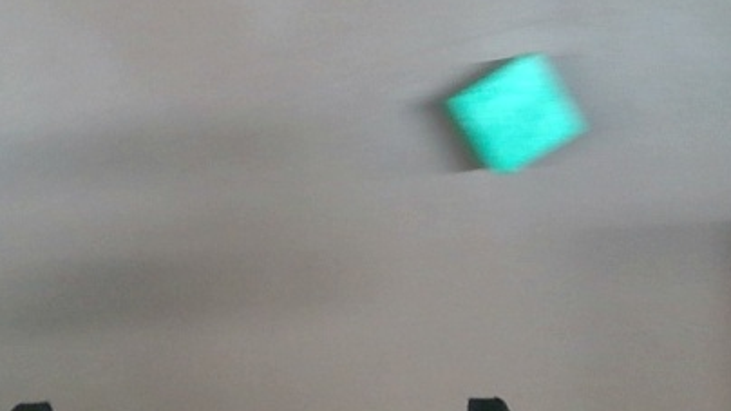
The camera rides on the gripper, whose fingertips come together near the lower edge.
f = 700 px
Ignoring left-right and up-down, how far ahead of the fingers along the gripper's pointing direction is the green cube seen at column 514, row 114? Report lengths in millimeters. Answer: 211 mm.
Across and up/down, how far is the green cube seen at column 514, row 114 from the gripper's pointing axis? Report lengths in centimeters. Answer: You'd move 12.1 cm right and 5.7 cm up.
